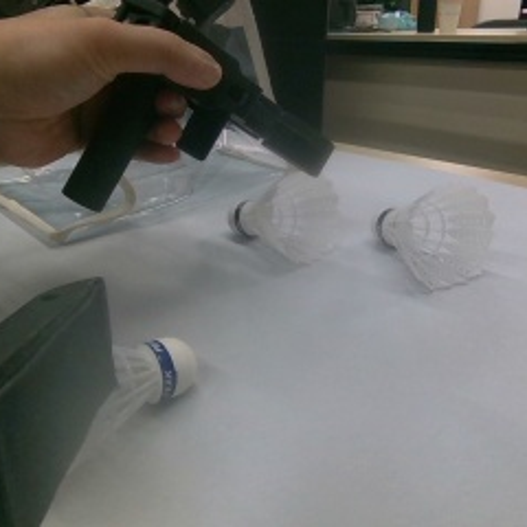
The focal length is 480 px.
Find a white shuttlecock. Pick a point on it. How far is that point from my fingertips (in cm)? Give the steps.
Where the fingertips would meet: at (329, 299), depth ~ 11.2 cm
White shuttlecock: at (438, 229), depth ~ 29.6 cm
Forward = object depth - fingertip depth = 29.6 - 11.2 = 18.4 cm
Right of the fingertips ~ 8.3 cm
Down from the fingertips ~ -3.0 cm
Total distance = sqrt(forward**2 + right**2 + down**2) = sqrt(18.4**2 + 8.3**2 + (-3.0)**2) = 20.4 cm
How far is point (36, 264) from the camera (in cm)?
32.7
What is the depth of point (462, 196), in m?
0.289
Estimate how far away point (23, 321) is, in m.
0.069
